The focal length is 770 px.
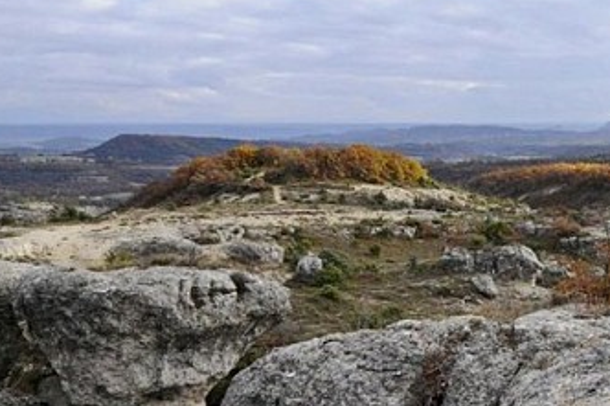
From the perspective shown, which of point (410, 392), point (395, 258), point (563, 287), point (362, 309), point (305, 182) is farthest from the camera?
point (305, 182)

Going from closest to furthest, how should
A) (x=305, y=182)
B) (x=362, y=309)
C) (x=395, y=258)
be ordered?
1. (x=362, y=309)
2. (x=395, y=258)
3. (x=305, y=182)

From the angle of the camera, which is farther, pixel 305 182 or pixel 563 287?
pixel 305 182

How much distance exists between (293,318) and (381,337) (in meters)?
10.0

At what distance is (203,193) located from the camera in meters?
57.9

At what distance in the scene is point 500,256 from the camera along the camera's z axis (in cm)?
3024

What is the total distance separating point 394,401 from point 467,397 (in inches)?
39.9

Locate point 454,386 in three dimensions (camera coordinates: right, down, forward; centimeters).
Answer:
(199, 245, 999)

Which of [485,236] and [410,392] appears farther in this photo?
[485,236]

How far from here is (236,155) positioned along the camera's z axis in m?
66.1

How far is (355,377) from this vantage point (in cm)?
1065

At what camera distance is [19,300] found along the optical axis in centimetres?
1395

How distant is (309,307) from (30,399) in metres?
9.63

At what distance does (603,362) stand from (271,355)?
5.40 metres

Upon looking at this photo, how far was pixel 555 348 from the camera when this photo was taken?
9651 mm

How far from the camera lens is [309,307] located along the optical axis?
23.0 metres

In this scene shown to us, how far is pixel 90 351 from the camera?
1319 centimetres

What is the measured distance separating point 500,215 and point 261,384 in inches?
1621

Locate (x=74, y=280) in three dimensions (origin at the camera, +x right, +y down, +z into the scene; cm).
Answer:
(-401, 137, 1348)

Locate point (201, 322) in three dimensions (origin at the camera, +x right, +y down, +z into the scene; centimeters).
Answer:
(-181, 211, 1338)

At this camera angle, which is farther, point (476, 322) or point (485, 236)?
point (485, 236)

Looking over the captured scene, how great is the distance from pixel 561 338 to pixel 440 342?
5.68ft

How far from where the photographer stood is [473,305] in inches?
965
